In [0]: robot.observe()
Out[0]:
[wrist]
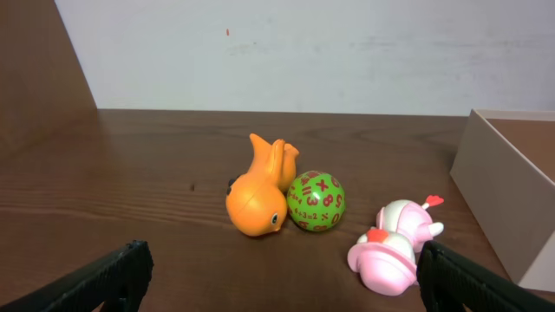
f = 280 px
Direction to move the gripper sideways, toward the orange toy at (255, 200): left.
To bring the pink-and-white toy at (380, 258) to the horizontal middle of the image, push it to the left.
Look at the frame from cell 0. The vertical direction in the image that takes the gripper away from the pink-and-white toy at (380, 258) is up.
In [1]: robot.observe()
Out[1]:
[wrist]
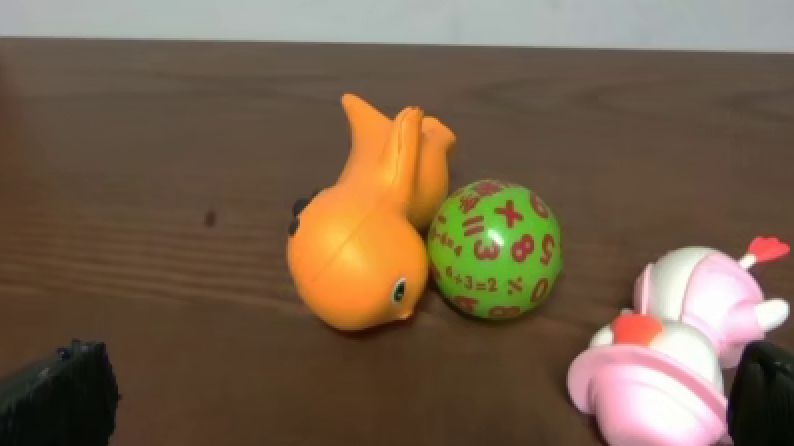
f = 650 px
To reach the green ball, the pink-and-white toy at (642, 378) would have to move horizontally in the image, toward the left.
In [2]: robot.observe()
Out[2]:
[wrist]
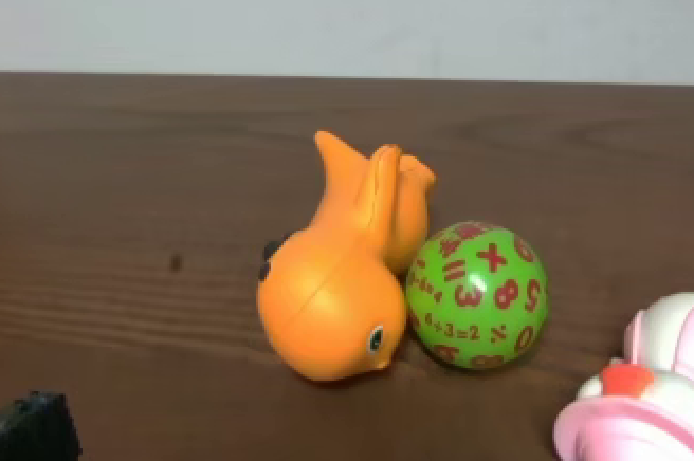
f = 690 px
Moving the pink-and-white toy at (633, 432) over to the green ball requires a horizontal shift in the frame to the left.
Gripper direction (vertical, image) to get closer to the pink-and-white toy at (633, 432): down.
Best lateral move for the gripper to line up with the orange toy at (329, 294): left.
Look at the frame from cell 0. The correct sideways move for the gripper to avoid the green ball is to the left.
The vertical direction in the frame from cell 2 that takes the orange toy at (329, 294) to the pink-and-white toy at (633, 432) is down.
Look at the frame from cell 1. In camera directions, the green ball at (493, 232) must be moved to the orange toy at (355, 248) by 6.3 centimetres left, 0.7 centimetres down and 0.1 centimetres back.
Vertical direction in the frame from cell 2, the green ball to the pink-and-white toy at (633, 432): down.
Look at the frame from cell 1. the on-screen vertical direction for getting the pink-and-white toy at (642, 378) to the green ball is up
